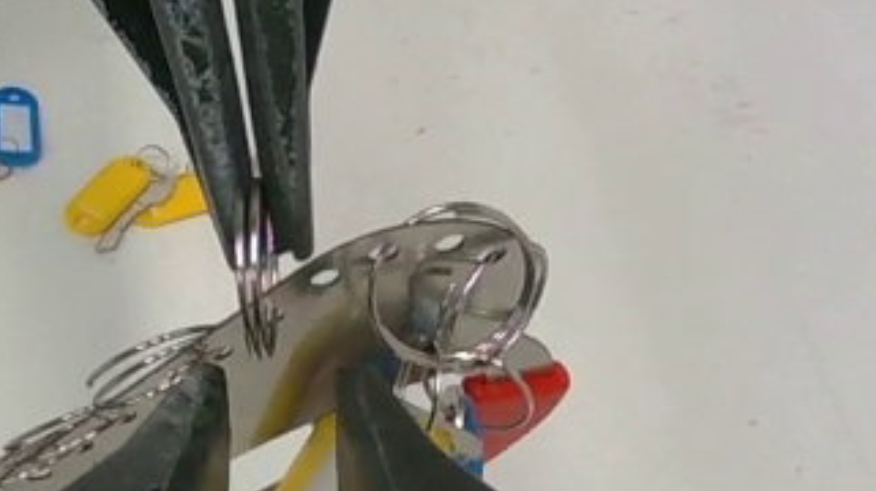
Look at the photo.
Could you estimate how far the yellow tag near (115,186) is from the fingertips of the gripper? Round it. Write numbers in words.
thirteen inches
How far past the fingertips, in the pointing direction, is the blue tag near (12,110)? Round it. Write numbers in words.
eleven inches
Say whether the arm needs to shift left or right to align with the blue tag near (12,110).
left
